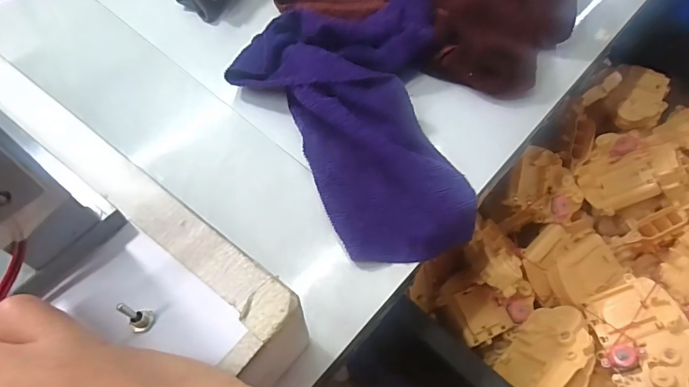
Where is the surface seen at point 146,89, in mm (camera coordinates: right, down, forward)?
(-147, -78, 327)

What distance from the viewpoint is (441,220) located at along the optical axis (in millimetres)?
267

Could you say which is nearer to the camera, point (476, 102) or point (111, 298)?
point (111, 298)

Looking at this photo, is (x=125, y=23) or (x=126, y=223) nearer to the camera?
(x=126, y=223)

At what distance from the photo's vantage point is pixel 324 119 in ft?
0.922

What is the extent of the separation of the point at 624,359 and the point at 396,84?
28.6cm

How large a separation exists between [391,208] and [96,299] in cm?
15.8

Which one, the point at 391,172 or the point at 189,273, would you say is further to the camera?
the point at 391,172

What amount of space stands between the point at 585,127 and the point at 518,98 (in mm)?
209

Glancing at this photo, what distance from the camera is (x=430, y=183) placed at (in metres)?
0.273

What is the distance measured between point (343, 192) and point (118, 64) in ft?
0.703

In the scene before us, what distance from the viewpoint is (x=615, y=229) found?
0.486 m

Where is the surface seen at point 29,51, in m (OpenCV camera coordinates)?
(-0.238, -0.109, 0.339)

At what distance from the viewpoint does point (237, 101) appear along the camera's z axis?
1.061 ft

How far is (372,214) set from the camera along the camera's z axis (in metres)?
0.262

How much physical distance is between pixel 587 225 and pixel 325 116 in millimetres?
346

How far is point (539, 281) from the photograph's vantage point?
0.421 m

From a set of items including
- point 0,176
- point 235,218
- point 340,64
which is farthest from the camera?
point 340,64

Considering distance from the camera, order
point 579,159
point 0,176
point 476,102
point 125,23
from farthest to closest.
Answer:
point 579,159 > point 125,23 > point 476,102 > point 0,176

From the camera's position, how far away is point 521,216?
1.473ft

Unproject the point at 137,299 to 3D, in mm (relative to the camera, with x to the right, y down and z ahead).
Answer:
(-82, 42, 175)

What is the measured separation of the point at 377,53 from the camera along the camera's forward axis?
1.024 feet

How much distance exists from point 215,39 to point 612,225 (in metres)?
0.478
